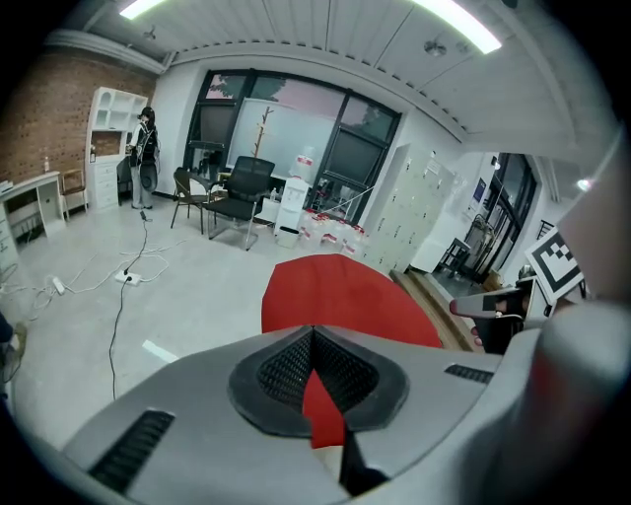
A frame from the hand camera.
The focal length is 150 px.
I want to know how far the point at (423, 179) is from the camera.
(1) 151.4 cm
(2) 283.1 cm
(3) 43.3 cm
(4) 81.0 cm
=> 1
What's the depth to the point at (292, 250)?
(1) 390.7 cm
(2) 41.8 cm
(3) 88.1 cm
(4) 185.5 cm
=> 4
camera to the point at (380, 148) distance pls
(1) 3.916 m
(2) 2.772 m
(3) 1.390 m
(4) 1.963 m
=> 4
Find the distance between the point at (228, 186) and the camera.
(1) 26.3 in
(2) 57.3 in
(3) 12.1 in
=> 2
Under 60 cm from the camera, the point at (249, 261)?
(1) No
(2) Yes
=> 1
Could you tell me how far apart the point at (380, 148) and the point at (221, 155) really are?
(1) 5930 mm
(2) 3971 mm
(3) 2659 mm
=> 3
